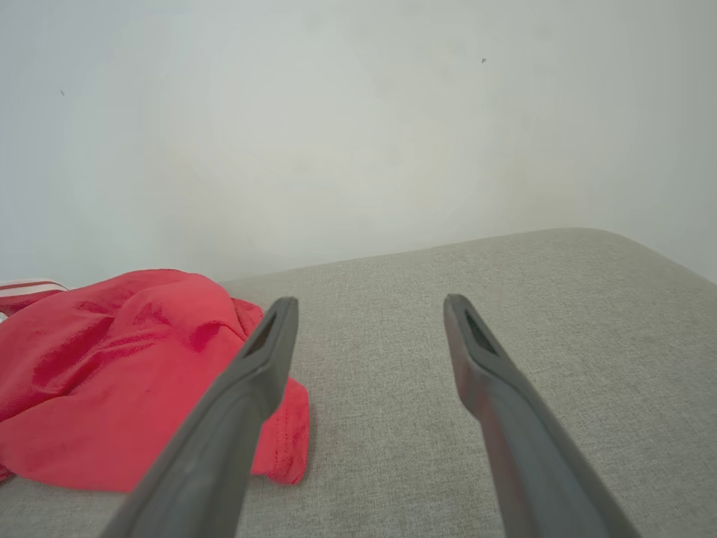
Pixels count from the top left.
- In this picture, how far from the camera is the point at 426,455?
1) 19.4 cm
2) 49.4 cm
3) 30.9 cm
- 1
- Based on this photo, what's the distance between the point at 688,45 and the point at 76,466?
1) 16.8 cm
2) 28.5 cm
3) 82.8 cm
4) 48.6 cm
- 3
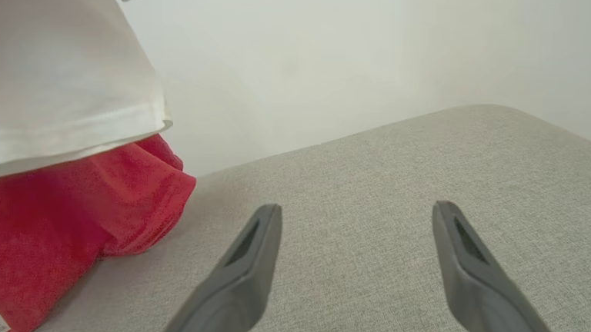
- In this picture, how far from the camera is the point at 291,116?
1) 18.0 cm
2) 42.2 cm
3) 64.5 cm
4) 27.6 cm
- 3
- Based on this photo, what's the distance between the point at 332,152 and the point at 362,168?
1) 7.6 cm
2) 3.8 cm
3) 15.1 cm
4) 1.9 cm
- 1
